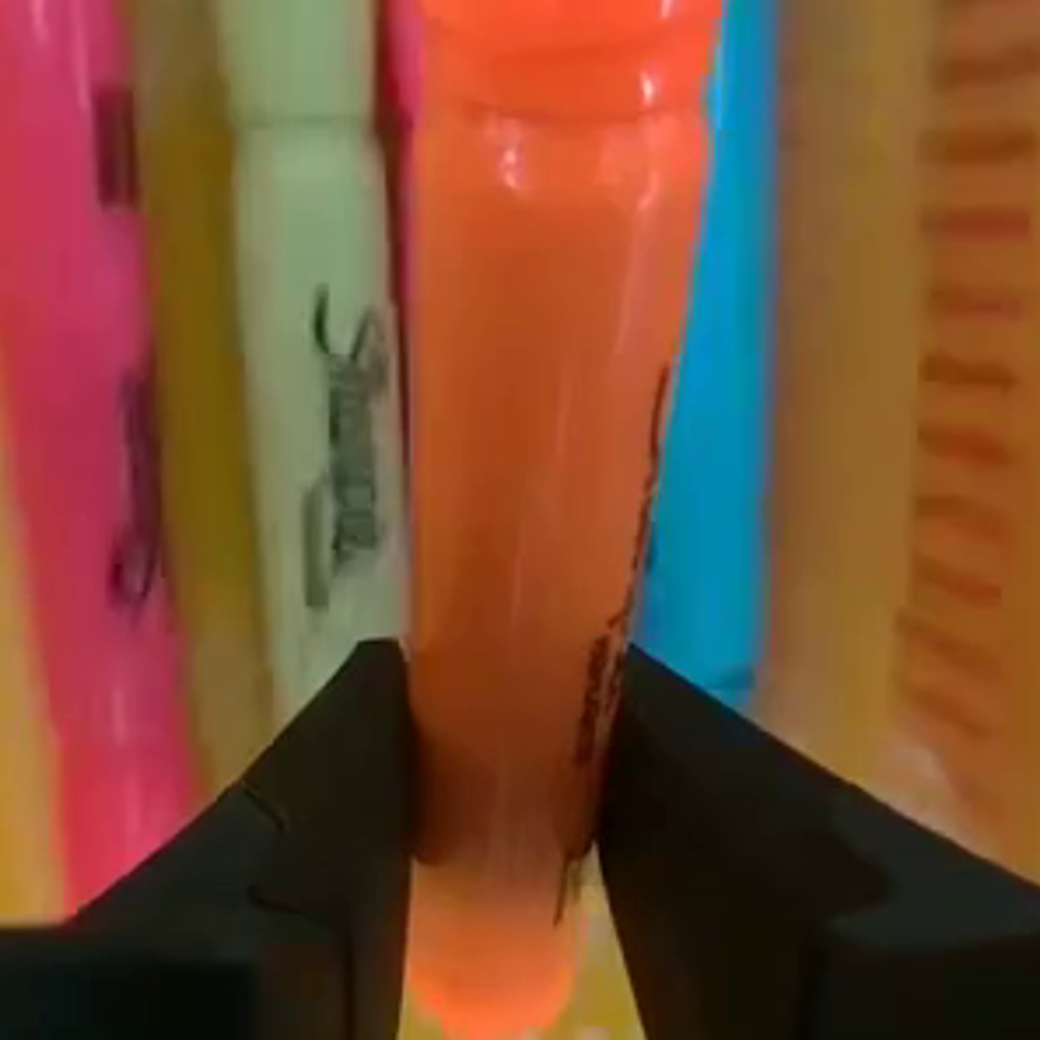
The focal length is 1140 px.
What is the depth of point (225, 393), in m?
0.13
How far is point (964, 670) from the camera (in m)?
0.12
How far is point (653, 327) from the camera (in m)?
0.07
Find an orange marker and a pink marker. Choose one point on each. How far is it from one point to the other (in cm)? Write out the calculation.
Orange marker: at (534, 376), depth ~ 6.7 cm
Pink marker: at (43, 376), depth ~ 11.8 cm
Difference across the image ~ 4.5 cm
Depth difference = 11.8 - 6.7 = 5.1 cm
Distance = sqrt(difference across the image**2 + depth difference**2) = sqrt(4.5**2 + 5.1**2) = 6.8 cm
